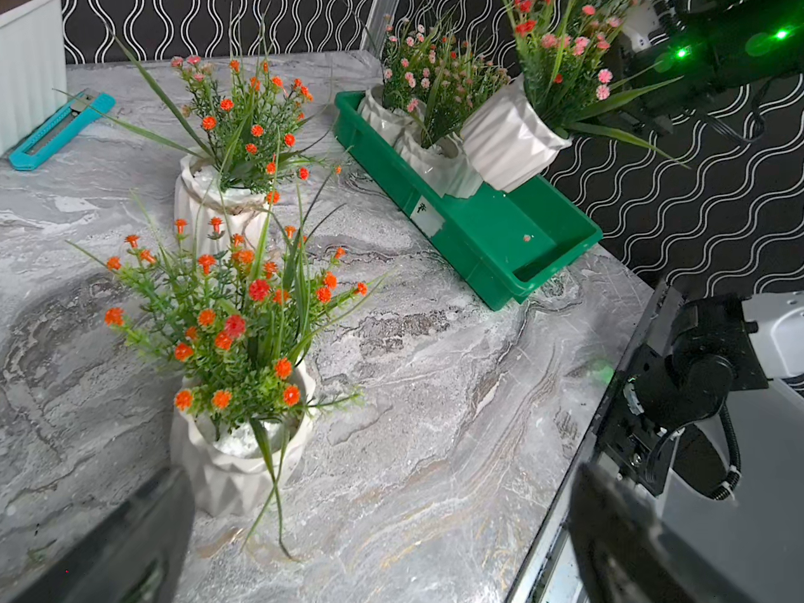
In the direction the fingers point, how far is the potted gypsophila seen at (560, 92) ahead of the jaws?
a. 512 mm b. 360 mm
b
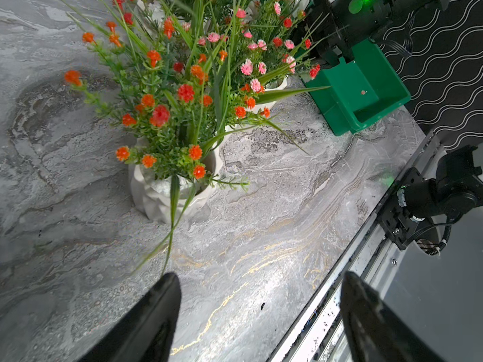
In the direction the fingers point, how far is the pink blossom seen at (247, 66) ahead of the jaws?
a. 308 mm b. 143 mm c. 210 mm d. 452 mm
b
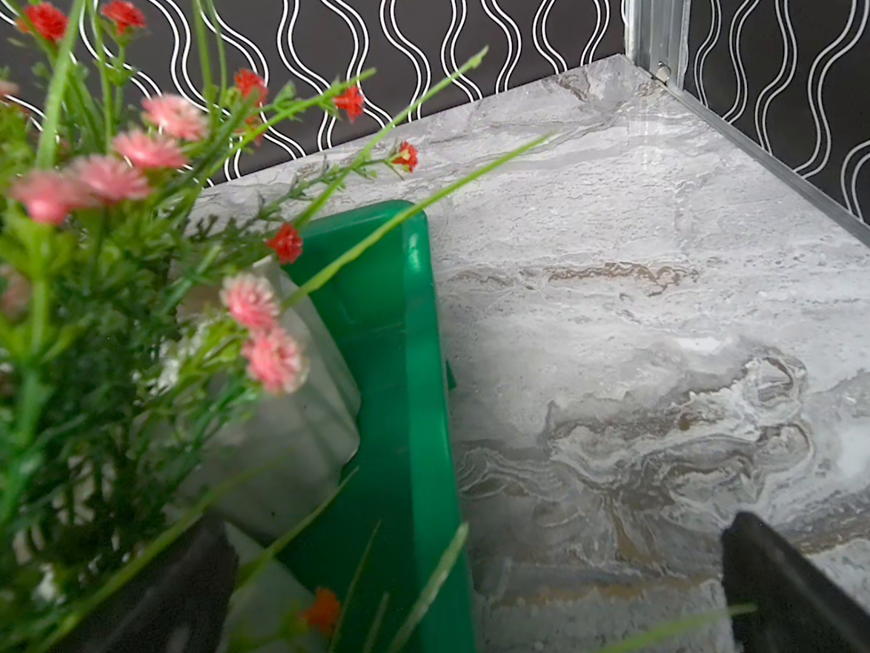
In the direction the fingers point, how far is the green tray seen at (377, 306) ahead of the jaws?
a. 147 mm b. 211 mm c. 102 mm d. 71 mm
a
